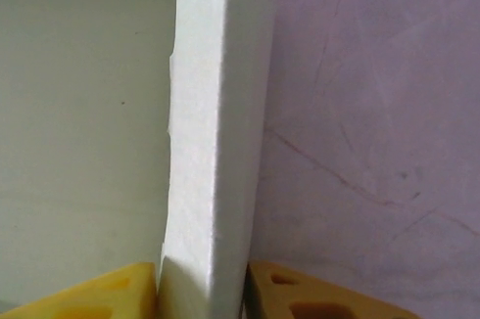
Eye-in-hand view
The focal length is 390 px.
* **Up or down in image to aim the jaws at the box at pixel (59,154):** Up
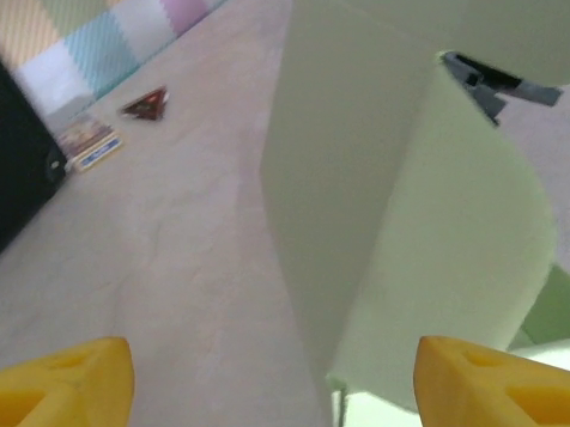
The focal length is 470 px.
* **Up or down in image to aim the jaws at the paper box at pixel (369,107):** Up
